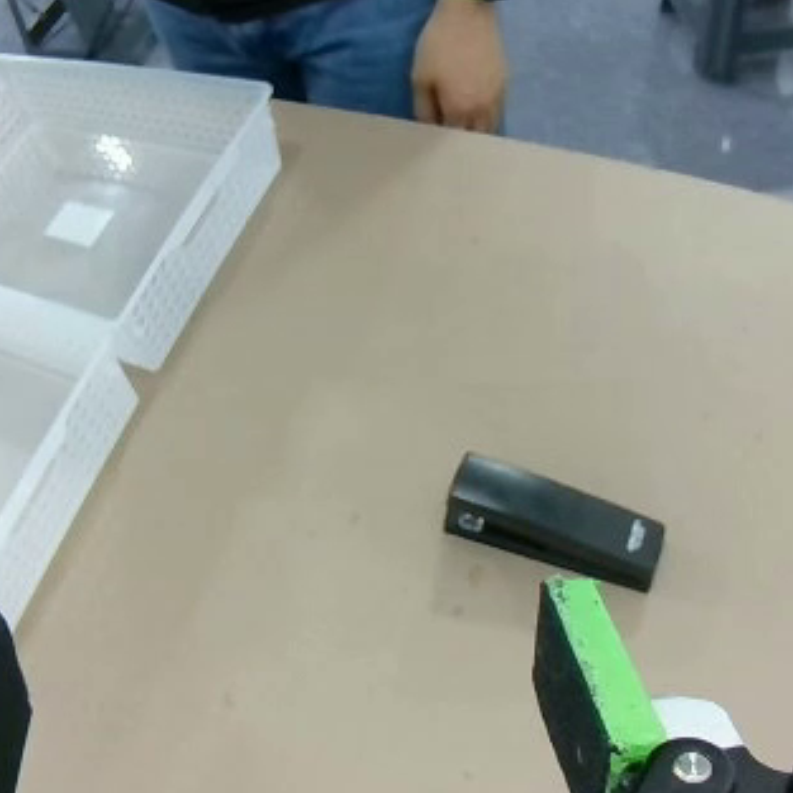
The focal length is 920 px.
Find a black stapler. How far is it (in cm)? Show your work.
Location: (505, 505)
Edge pixels: (449, 489), (657, 555)
Size in pixels = sqrt((657 - 449)^2 + (555 - 489)^2) = 218 px
Real size: about 11.2 cm
Depth = focal length * real size / size in pixels = 920 * 11.2 / 218 = 47.3 cm
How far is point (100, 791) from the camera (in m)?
0.47
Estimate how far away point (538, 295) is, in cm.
57.3
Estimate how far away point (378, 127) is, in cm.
67.2
